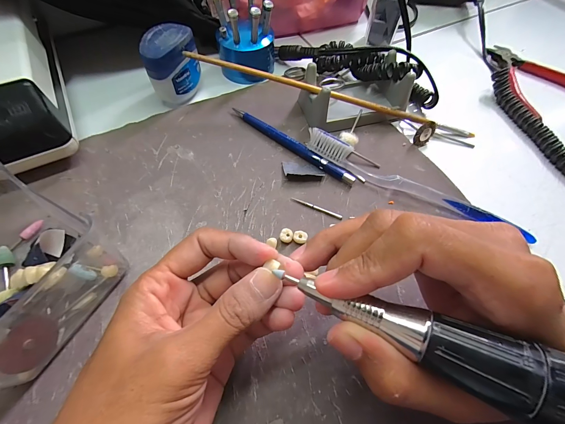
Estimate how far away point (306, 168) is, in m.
0.238
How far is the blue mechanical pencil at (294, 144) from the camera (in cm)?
24.9
